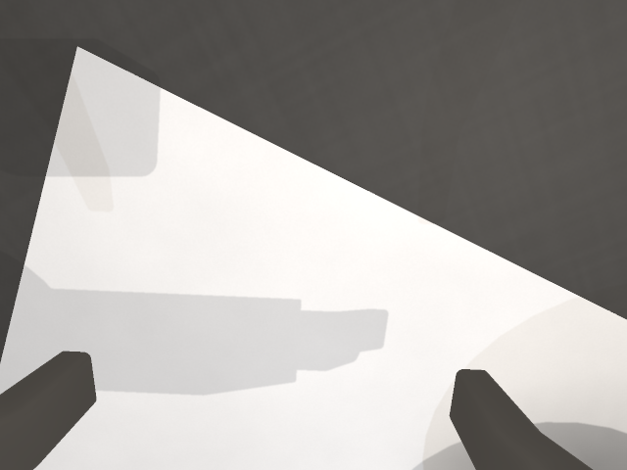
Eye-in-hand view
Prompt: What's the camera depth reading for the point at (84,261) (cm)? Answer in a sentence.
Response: I'd say 12 centimetres.

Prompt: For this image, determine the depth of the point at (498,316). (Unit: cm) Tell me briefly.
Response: Roughly 13 centimetres from the viewpoint.

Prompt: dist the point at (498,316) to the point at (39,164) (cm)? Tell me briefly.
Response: Around 17 centimetres, point to point.

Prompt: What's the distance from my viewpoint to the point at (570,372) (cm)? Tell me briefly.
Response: Maybe 13 centimetres.

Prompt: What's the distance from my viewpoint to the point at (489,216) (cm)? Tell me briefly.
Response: Looks like 12 centimetres.

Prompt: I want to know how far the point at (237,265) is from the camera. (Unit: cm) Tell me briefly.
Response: Maybe 12 centimetres.

